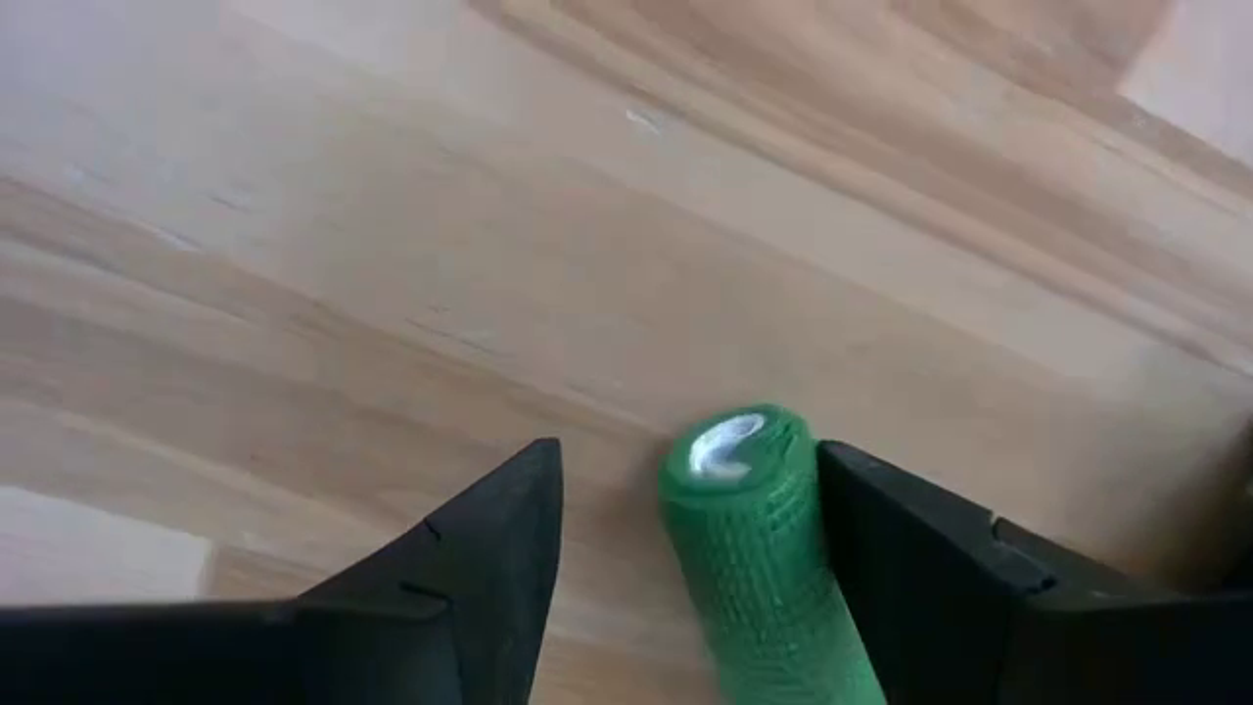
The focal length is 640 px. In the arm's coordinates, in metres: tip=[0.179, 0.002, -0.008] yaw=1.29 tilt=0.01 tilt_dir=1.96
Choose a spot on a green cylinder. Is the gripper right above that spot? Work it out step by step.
Green cylinder: pixel (754, 539)
Going straight down, the gripper lands at: (702, 464)
Offset right in the picture ≈ 0.006 m
Offset up in the picture ≈ -0.003 m
Picture right, in the arm's axes = (cos(yaw), sin(yaw)) = (cos(1.29), sin(1.29)) = (0.277, 0.961)
Picture up, in the arm's axes = (-sin(yaw), cos(yaw)) = (-0.961, 0.277)
Move = offset right × picture right + offset up × picture up = 0.006 × (0.277, 0.961) + (-0.003) × (-0.961, 0.277) = (0.005, 0.005) m
Target = tip + move = (0.179, 0.002) + (0.005, 0.005) = (0.184, 0.007) m
Distance to move = √(0.005² + 0.005²) = 0.007 m
Lined up (within 0.02 m)? 0.007 < 0.02, so yes
